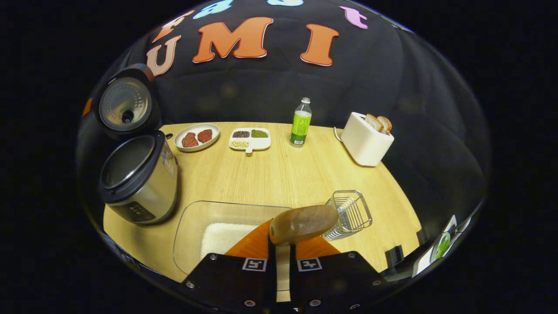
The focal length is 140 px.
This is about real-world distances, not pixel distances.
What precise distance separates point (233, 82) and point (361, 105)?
711 millimetres

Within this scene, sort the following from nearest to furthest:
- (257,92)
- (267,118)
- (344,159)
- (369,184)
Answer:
1. (369,184)
2. (344,159)
3. (257,92)
4. (267,118)

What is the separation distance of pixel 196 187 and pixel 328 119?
2.425ft

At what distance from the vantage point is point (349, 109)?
2.267 feet

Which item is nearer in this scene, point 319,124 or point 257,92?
point 257,92

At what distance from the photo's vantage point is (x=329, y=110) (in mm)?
705

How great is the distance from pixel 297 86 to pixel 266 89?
15.3 cm

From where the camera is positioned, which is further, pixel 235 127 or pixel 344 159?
pixel 235 127

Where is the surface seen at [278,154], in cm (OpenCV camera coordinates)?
(-0.3, -2.2, 49.8)

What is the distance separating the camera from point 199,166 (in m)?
0.413

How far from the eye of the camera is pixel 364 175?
1.450 ft

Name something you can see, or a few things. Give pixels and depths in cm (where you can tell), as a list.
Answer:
- wooden table [279, 170]: 43.3 cm
- green bottle [301, 122]: 46.5 cm
- wooden spoon [303, 224]
- cooker [139, 182]
- wire chopstick holder [350, 213]
- white toaster [365, 139]: 43.3 cm

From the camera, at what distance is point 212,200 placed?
1.053 ft

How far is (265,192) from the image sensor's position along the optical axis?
0.363 metres

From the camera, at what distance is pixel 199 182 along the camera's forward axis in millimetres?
362

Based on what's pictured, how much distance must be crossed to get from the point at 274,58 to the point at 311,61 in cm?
17.5

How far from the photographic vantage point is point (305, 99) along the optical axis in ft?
1.416

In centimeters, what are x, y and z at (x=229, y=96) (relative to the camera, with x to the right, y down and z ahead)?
(-24.9, -36.3, 60.8)
